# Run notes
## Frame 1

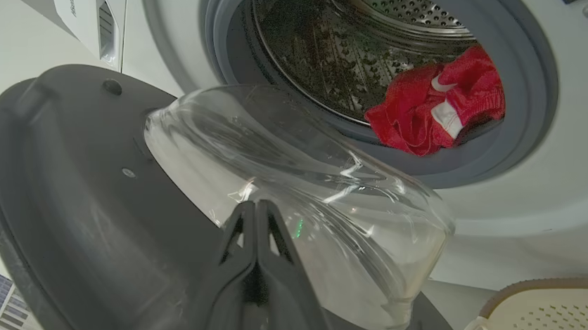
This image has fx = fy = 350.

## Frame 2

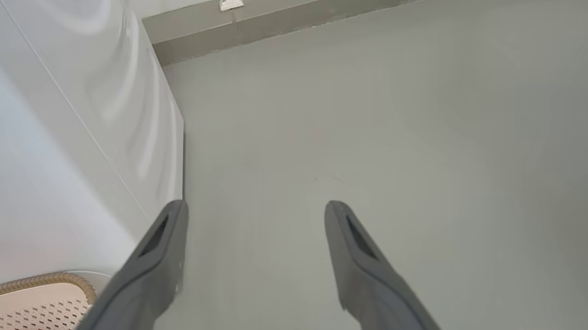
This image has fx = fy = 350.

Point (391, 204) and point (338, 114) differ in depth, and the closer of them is point (391, 204).
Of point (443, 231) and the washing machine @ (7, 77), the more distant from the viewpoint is point (443, 231).
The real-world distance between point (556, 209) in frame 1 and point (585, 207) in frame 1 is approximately 3 centimeters.
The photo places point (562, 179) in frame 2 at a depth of 56 centimeters.
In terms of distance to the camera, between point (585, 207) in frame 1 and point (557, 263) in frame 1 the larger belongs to point (557, 263) in frame 1.
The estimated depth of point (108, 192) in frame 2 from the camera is 33 centimeters.
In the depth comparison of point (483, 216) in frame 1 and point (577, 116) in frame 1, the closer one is point (577, 116) in frame 1.
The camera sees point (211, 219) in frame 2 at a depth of 59 centimeters.
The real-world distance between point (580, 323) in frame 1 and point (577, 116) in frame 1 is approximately 28 centimeters.
